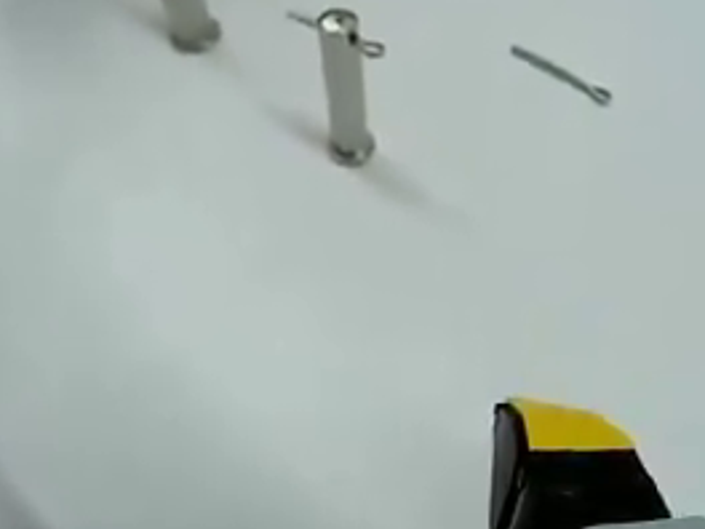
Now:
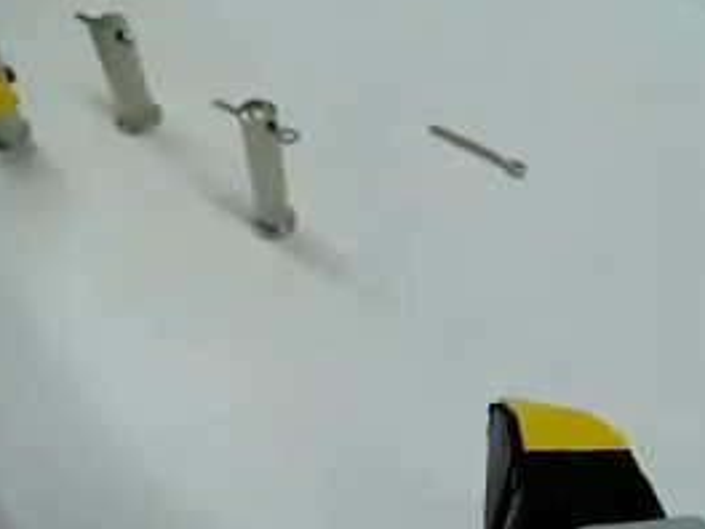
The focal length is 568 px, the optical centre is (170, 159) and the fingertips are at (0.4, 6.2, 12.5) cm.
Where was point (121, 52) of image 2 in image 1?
out of view
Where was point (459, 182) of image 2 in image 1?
[542, 108]
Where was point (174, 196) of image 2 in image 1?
[239, 118]
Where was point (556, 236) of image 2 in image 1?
[643, 172]
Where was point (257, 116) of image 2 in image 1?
[336, 27]
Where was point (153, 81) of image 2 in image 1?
out of view
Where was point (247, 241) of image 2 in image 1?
[320, 167]
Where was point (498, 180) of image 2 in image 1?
[582, 107]
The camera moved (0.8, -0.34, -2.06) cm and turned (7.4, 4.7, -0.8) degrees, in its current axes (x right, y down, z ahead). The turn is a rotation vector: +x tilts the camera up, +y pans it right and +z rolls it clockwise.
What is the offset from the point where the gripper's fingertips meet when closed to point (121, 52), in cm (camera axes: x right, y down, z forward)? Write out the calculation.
Same point in image 1: out of view, so can't triangulate
Depth by eye ≈ 27.9 cm
Right of the camera = (x - centre x) · depth / focal length = (121 - 170) · 27.9 / 568 = -2.4 cm
Down from the camera = (y - centre y) · depth / focal length = (52 - 159) · 27.9 / 568 = -5.3 cm
Offset = (right, down, depth) - fingertips = (-2.4, -5.3, 27.9) - (0.4, 6.2, 12.5) = (-2.8, -11.5, 15.4) cm
Between the fingers? no
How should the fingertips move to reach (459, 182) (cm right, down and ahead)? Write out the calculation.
Same point in image 1: (542, 108)
Lens distortion: too large to triangulate
Depth by eye ≈ 23.3 cm
Right of the camera ≈ 13.0 cm
Down from the camera ≈ 1.0 cm
Offset = (right, down, depth) - fingertips = (13.0, 1.0, 23.3) - (0.4, 6.2, 12.5) = (12.6, -5.2, 10.8) cm
Between the fingers? no
